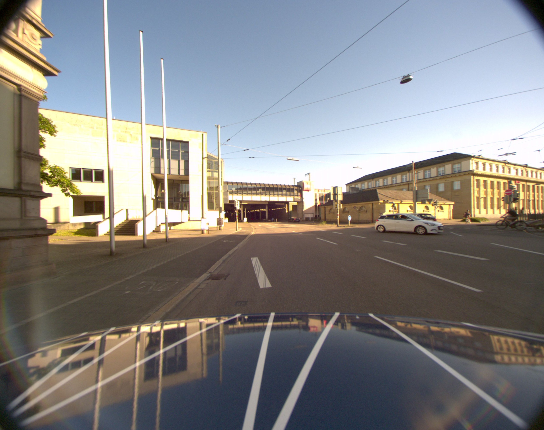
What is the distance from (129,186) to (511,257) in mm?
26803

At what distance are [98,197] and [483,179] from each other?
68.3m

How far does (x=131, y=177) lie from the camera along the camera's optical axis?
19775 millimetres

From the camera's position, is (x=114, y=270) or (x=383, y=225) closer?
(x=114, y=270)

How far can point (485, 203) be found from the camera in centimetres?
4239

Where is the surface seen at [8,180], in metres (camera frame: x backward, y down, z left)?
(-4.02, -0.78, 5.58)

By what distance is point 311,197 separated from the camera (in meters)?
54.5

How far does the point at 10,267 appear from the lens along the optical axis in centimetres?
393

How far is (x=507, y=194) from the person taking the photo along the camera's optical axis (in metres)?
20.5

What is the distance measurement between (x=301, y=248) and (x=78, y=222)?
22.0 meters

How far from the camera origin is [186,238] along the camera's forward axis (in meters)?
13.3

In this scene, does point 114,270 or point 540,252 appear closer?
point 114,270

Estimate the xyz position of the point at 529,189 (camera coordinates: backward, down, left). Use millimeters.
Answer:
(-50229, -7157, -67353)

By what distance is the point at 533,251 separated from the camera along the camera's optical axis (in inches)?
282

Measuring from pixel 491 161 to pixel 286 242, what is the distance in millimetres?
59714

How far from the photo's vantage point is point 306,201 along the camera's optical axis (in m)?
53.9

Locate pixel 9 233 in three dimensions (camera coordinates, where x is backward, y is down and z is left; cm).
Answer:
(-394, 34, 545)

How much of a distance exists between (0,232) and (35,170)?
1510 mm

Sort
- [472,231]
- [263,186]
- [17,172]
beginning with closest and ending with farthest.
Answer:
[17,172] < [472,231] < [263,186]

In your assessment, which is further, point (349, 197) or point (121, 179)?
point (349, 197)

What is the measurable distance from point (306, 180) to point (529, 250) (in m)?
47.9

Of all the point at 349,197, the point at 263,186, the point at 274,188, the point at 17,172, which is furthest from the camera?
the point at 274,188

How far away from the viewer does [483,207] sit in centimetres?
4241
